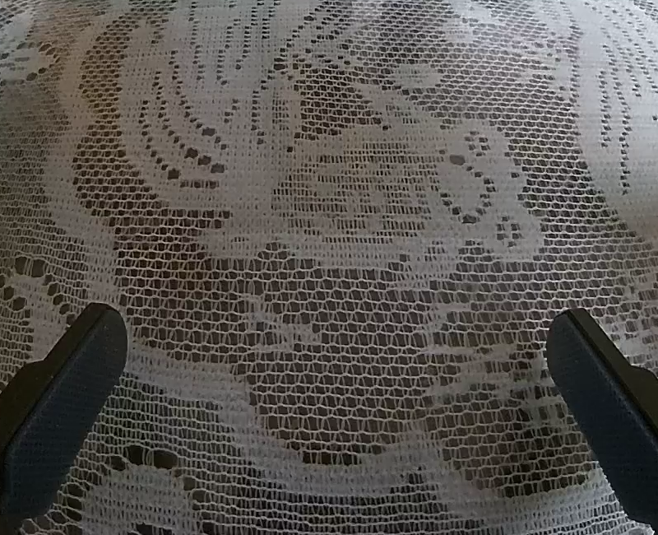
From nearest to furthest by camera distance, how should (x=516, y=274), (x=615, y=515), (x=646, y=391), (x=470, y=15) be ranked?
(x=646, y=391) < (x=615, y=515) < (x=516, y=274) < (x=470, y=15)

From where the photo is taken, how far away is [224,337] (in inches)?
4.98

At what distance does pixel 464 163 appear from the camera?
148 millimetres

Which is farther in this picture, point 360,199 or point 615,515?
point 360,199

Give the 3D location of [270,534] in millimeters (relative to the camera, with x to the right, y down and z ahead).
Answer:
(-13, 62, 105)

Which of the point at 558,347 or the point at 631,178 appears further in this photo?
the point at 631,178

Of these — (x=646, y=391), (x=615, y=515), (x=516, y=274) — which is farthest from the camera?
(x=516, y=274)

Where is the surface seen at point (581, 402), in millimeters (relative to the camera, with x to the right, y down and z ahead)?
(53, 31, 96)

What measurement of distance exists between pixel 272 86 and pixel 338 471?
0.398 feet

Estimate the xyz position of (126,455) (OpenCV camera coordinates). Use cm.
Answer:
(-4.9, 4.8, 11.2)

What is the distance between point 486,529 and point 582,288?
7.0 centimetres

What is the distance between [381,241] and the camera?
13.8cm

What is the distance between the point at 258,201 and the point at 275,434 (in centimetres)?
6.5

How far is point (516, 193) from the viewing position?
0.14 m

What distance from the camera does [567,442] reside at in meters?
0.11

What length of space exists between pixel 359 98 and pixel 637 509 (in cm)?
14.1

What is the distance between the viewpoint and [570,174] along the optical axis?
14.7cm

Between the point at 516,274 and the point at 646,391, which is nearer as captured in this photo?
the point at 646,391

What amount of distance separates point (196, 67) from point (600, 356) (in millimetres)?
156

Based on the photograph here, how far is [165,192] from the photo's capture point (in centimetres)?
14.5

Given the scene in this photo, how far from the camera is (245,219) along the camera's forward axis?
0.14 m

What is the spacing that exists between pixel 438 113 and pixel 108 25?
0.14 meters

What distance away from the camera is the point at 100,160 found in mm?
150
